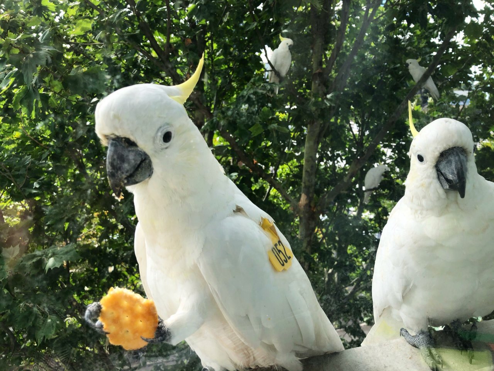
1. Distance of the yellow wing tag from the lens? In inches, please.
About 17.0 in.
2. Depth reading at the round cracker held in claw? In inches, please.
About 14.0 in.
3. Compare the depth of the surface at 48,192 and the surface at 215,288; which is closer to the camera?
The surface at 215,288.
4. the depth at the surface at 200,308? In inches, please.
About 15.4 in.
